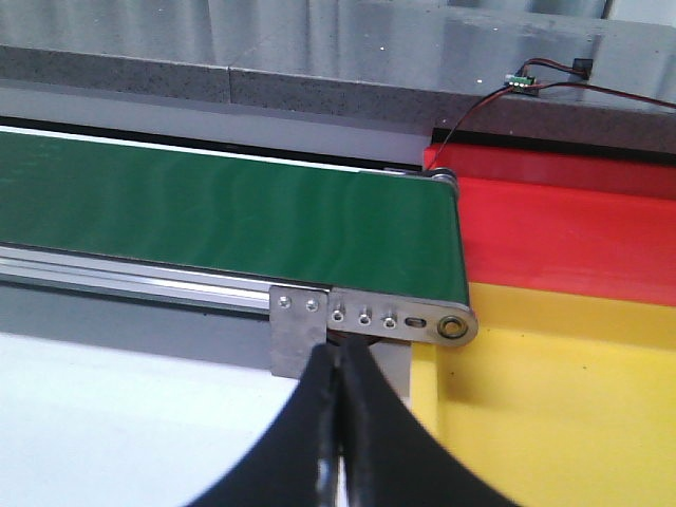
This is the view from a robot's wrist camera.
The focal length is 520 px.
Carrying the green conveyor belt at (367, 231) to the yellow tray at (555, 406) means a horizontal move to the right in the frame.
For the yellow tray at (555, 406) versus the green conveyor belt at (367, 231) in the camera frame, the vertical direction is down.
